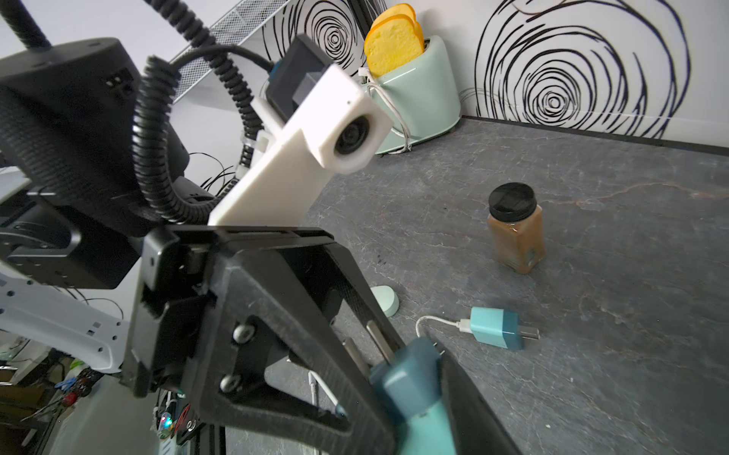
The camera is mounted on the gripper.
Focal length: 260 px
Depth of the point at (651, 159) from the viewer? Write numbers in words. thirty-six centimetres
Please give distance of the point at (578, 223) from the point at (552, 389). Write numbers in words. twenty-one centimetres
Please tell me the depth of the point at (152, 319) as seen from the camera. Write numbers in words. eight centimetres
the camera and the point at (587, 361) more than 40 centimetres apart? no
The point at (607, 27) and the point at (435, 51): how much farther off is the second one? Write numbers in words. fourteen centimetres
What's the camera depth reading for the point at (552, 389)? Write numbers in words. twenty-six centimetres
